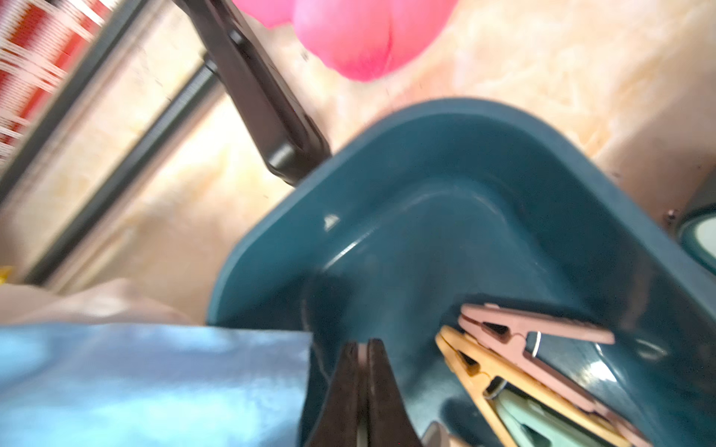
Input: distance the spot at pixel (134, 225) and the spot at pixel (462, 415)
(in centimetres) Number only.
Output: 33.3
Input: At what distance from the camera does the spot at pixel (640, 379) appear? (in centimetres) Number only.
Output: 10.7
Input: Depth check: is the spot at pixel (134, 225) in front of the spot at pixel (80, 411) from the camera's point of view?
Output: no
